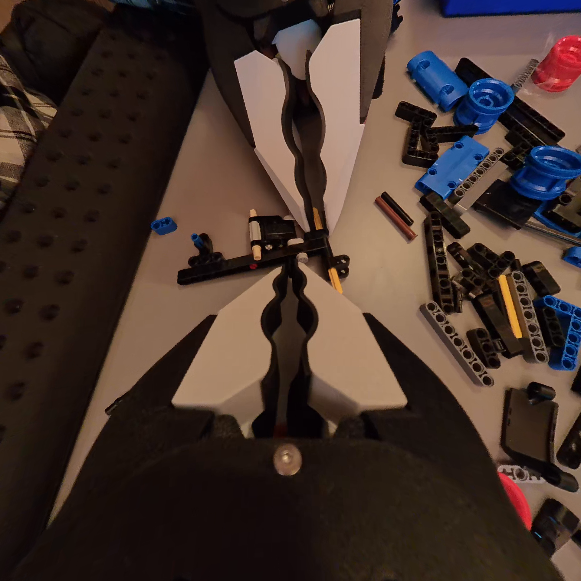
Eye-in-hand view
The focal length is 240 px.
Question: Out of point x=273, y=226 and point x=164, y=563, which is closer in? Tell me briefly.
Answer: Point x=164, y=563 is closer to the camera.

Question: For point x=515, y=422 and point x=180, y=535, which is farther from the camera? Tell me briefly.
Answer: Point x=515, y=422.

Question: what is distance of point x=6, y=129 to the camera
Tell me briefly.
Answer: About 17.0 cm from the camera.

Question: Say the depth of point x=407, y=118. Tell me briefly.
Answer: Approximately 19.7 cm.

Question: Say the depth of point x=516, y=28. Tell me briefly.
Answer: 22.2 cm.

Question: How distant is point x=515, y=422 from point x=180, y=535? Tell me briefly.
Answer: I'd say 17.1 cm.

